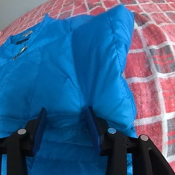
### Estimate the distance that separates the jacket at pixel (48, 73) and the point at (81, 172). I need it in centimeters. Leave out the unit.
12.3

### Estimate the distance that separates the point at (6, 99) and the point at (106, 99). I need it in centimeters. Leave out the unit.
14.4

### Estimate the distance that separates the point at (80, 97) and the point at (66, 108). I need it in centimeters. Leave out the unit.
1.9

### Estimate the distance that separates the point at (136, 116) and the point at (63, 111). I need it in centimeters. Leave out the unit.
8.1

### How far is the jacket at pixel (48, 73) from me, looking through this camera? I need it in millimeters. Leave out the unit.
141

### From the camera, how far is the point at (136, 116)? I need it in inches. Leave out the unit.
4.5

